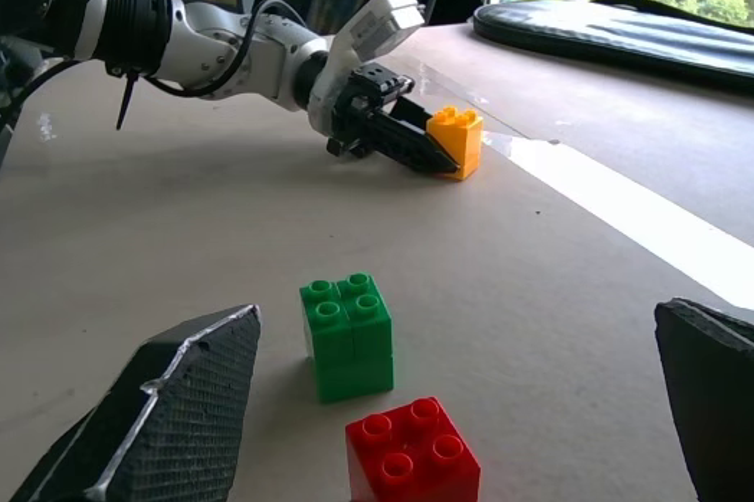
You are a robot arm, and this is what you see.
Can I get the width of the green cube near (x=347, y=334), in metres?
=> It measures about 0.032 metres.
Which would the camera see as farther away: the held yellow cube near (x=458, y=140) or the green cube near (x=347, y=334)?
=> That's the held yellow cube.
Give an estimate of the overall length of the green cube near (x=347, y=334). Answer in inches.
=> It measures roughly 1.9 inches.
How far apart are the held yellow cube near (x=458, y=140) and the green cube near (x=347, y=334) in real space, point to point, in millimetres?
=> About 211 millimetres.
